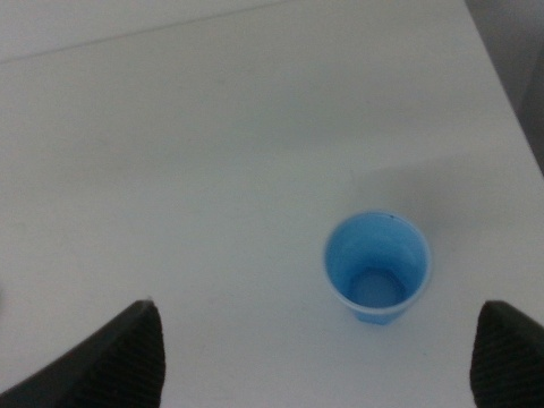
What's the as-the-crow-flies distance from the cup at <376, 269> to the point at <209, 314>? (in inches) Approximately 5.4 in
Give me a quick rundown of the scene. A blue cup stands open end up on a plain, pale surface. Two dark gripper fingers poke in at the bottom left and bottom right. The rest of the surface is mostly bare.
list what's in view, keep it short Blue cup, pale surface, two dark gripper fingers.
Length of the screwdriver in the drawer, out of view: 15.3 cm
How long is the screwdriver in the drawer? The screwdriver in the drawer is 15.3 cm long.
